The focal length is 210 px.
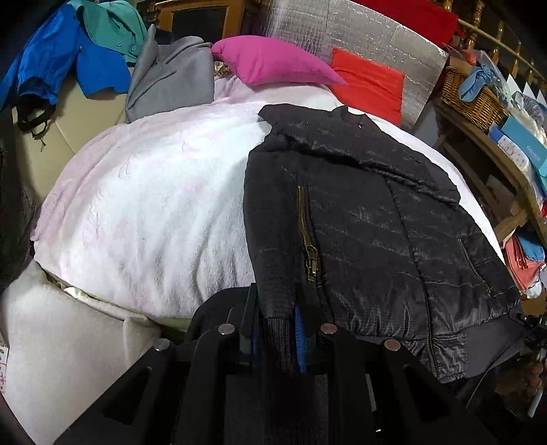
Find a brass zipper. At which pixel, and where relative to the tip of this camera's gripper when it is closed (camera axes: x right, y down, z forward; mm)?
(308, 240), offset (39, -28, 99)

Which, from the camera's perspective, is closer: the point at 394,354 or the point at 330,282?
the point at 394,354

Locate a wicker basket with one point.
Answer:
[484,109]

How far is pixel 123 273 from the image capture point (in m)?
0.21

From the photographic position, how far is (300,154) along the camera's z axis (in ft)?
1.11

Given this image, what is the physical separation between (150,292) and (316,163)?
1.022 feet

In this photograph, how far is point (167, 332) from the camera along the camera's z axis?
21.7 centimetres

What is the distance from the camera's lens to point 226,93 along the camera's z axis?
54.2 centimetres

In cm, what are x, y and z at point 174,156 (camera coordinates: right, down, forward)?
(-16.9, -13.2, 31.5)

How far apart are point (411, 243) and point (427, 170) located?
0.875 feet

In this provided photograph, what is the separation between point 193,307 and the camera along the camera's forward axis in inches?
8.24

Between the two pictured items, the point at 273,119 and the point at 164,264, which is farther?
the point at 273,119

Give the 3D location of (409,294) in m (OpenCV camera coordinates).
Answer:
(0.169, 0.075, 0.214)

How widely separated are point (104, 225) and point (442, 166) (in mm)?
969

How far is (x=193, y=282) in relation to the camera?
21.8 cm

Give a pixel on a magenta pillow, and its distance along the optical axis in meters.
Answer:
(274, 62), 0.434 meters

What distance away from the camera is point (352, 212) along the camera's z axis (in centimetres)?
27.7

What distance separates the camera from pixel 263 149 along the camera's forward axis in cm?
31.6

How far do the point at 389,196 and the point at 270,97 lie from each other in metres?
0.48

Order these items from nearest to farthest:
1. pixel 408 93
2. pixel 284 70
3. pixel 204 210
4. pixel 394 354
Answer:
pixel 394 354, pixel 204 210, pixel 284 70, pixel 408 93

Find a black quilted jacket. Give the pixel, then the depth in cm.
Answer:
[369, 219], 27.6 cm

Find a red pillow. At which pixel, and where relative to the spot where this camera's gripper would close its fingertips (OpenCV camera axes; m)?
(369, 82), offset (0.463, -0.757, 0.602)
